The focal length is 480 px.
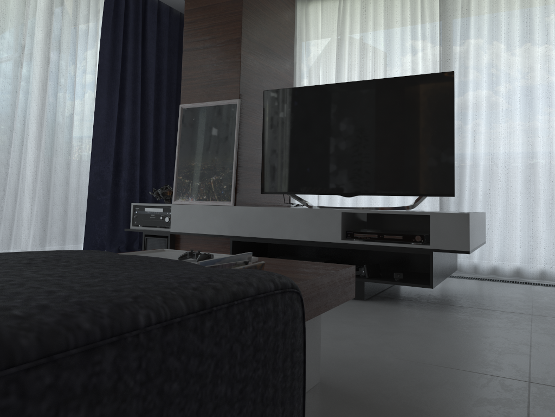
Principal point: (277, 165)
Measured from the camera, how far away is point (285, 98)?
3.18m

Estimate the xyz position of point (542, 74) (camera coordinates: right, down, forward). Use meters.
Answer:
(2.03, -0.70, 3.68)

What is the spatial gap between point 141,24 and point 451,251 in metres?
3.60

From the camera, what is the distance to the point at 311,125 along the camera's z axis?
10.1 ft

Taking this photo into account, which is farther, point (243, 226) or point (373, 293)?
point (243, 226)

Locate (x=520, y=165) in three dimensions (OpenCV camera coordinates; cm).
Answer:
(188, 0, 371)

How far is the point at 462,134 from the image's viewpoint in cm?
385

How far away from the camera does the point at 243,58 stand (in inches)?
127

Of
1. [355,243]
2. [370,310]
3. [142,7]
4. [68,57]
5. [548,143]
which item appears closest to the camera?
[370,310]

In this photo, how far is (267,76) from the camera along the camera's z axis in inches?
138

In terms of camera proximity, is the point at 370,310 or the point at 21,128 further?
the point at 21,128

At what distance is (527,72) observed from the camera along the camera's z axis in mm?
3662

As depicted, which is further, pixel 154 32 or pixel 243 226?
pixel 154 32

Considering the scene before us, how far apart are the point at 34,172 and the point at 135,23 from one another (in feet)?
5.86

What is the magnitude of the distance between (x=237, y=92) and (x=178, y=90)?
221 cm

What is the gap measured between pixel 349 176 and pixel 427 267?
0.73 m

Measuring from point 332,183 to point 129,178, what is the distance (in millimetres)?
2346

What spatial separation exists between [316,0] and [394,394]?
3.99m

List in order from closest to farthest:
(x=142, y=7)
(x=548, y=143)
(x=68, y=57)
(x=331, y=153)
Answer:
(x=331, y=153)
(x=548, y=143)
(x=68, y=57)
(x=142, y=7)

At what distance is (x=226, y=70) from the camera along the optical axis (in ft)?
10.6

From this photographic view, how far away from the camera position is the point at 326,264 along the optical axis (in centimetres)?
153

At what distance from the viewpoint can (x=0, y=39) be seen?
136 inches

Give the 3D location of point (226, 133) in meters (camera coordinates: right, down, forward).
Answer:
(-0.34, -0.21, 3.17)
